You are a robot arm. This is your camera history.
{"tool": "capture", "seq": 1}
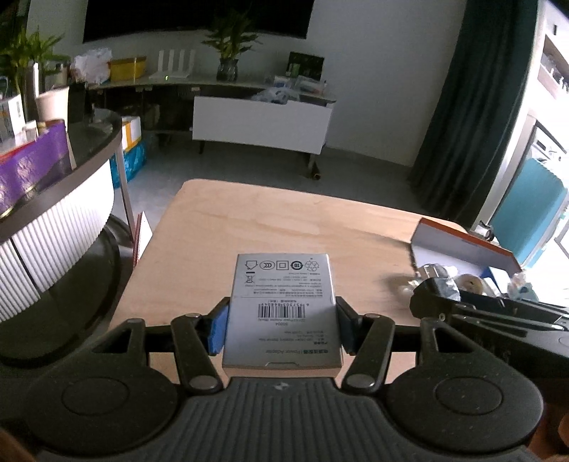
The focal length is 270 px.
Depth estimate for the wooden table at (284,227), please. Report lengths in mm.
367 millimetres, roughly.
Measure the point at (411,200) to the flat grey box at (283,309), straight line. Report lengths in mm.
approx 1487 millimetres
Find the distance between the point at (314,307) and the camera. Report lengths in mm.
134 millimetres.
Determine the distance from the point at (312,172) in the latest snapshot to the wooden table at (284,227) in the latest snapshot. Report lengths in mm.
Close to 1071 millimetres.
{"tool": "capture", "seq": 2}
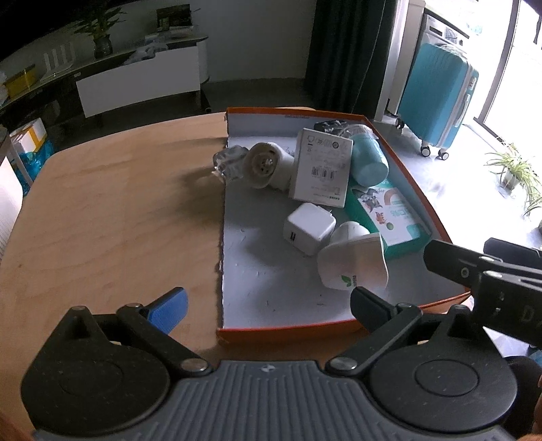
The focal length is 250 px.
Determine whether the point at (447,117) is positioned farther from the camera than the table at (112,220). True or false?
true
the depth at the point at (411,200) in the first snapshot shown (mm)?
1394 millimetres from the camera.
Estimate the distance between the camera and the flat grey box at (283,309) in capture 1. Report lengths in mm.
133 millimetres, roughly.
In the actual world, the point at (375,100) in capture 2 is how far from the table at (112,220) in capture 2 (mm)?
1308 millimetres or so.
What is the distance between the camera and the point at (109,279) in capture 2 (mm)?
206 millimetres from the camera.
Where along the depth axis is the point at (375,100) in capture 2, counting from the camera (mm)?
Roughly 1104 millimetres from the viewpoint.
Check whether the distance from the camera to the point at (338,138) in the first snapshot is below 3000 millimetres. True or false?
true
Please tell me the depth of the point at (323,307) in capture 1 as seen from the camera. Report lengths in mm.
Approximately 134 millimetres.
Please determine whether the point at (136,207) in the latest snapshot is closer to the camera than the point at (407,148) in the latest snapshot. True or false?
true
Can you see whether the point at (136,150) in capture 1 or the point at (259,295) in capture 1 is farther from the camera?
the point at (136,150) in capture 1
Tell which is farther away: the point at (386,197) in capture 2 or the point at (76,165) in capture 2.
The farther one is the point at (76,165) in capture 2.
